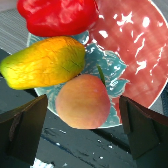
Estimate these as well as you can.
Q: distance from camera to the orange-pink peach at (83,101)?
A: 15.4 cm
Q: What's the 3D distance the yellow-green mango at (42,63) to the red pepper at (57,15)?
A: 5.4 cm
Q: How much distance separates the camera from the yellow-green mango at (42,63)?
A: 15.8 cm
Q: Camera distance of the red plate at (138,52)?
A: 21.0 cm
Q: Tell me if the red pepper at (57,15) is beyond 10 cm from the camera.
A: Yes
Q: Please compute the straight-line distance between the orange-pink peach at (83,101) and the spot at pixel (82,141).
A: 13.0 cm
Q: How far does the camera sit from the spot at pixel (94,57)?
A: 21.8 cm
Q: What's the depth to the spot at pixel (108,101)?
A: 16.7 cm
